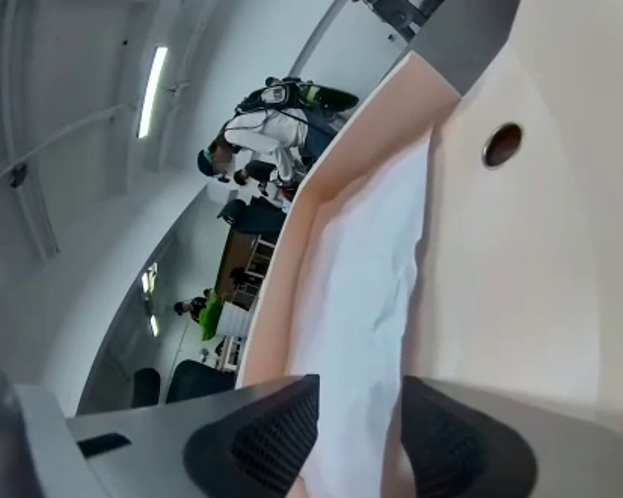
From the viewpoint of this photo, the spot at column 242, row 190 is 16 feet away.
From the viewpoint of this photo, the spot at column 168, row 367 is 21 feet away.
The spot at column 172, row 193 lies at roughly 13 feet from the camera.
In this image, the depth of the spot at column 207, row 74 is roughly 11 feet.
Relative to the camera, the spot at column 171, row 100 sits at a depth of 11 feet.
